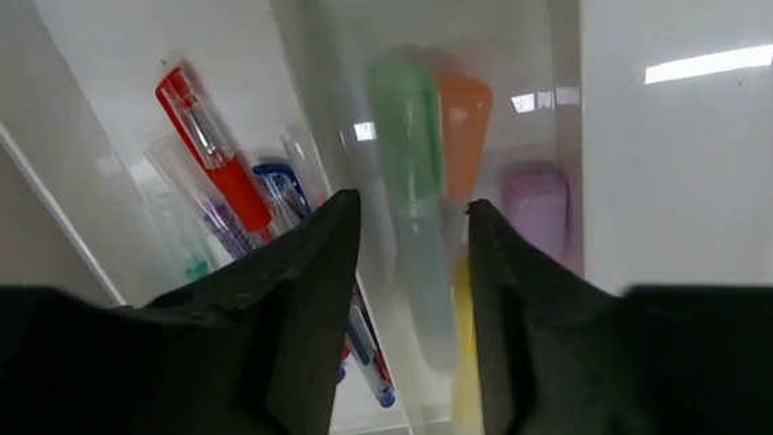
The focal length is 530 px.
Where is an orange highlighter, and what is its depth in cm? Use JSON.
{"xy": [466, 130], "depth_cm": 17.4}
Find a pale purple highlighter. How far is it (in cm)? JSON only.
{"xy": [539, 209], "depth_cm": 19.1}
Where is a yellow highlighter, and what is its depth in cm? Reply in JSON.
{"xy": [465, 392], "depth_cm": 25.6}
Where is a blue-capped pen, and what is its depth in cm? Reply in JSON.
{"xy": [282, 182], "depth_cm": 19.4}
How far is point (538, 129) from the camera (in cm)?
19.4
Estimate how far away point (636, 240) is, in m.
0.227
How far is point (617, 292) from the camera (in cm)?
24.3
